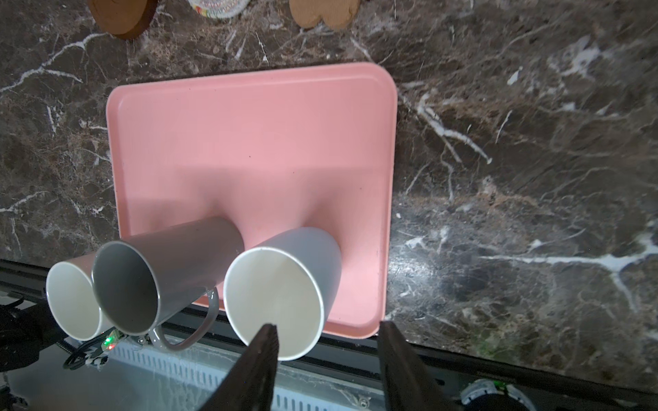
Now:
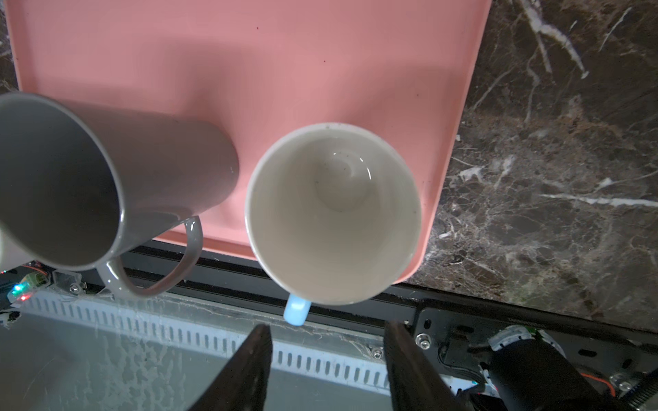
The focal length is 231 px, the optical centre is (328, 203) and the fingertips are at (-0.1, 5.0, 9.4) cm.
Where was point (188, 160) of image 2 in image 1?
[203, 255]
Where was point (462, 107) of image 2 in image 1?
[391, 197]
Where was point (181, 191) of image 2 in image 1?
[203, 271]
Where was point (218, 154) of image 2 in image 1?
[226, 241]
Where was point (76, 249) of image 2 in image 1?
[138, 322]
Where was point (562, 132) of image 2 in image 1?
[483, 205]
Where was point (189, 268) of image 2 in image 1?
[208, 327]
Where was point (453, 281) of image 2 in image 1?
[421, 335]
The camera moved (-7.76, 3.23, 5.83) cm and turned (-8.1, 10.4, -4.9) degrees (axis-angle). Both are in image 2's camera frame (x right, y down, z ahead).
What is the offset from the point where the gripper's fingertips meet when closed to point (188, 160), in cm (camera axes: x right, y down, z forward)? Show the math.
Same point in image 1: (203, 255)
Lens distortion: small, but non-square pixels can throw off triangulation
Estimated depth ≈ 14.9 cm
Right of the camera ≈ -9.1 cm
Down from the camera ≈ -2.6 cm
Offset = (right, down, depth) - fingertips = (-9.1, -2.6, 14.9) - (-0.1, 5.0, 9.4) = (-9.0, -7.6, 5.5) cm
Would the fingertips close on that exact spot? no
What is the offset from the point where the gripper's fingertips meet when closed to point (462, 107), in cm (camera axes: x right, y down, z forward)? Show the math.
Same point in image 1: (391, 197)
Lens distortion: small
Without the rotation = (391, 197) rotated by (8.1, -10.4, 4.9) degrees = (350, 168)
Parallax in x = 350 - 462 = -112 px
Pixels from centre = 350 - 328 = 22 px
Depth = (focal length · move right - pixels from centre · move ahead) / parallax = (231 · (-7.76) - 22 · 5.83) / (-112) = (-1792.56 - 128.26) / (-112) = -1920.82 / (-112) = 17.2 cm
Right of the camera ≈ 10.0 cm
Down from the camera ≈ -6.7 cm
Offset = (right, down, depth) - fingertips = (10.0, -6.7, 17.2) - (-0.1, 5.0, 9.4) = (10.1, -11.7, 7.8) cm
Would the fingertips close on that exact spot? no
